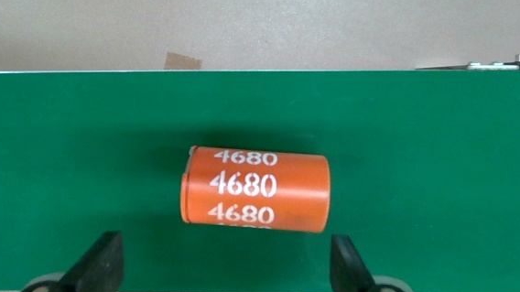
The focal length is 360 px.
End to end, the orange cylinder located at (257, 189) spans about 3 inches.
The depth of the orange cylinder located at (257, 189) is 7 inches.
